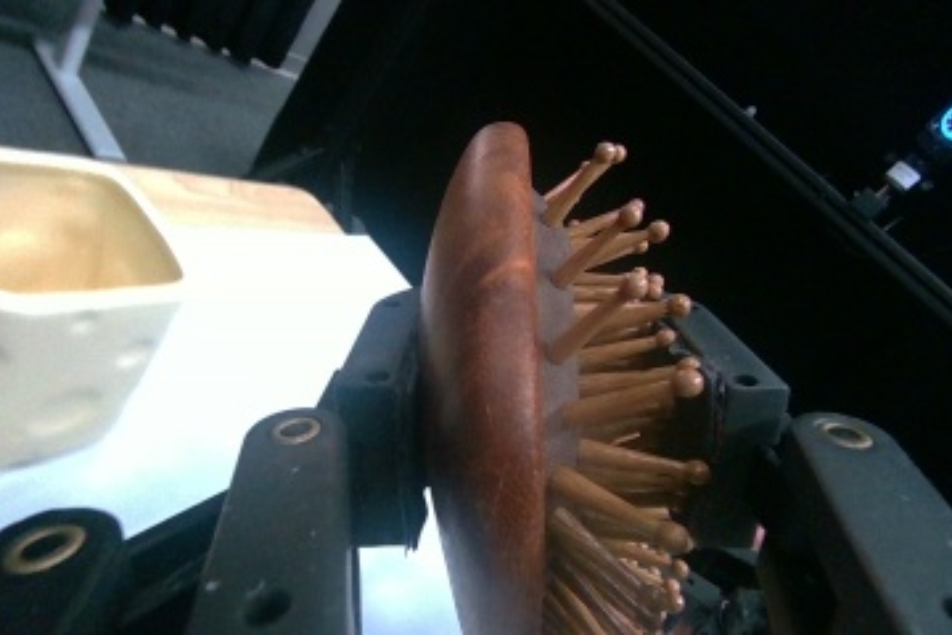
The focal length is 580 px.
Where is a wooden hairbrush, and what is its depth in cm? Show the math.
Position in the image: (556, 384)
Opposite edges: (428, 382), (697, 372)
Apparent size = √((697 - 428)² + (382 - 372)²) = 269 px
Actual size ≈ 3.9 cm
Depth = focal length · actual size / apparent size = 580 · 3.9 / 269 = 8.4 cm
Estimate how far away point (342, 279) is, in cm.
51.8
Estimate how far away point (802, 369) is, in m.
1.003
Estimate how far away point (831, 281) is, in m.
0.966
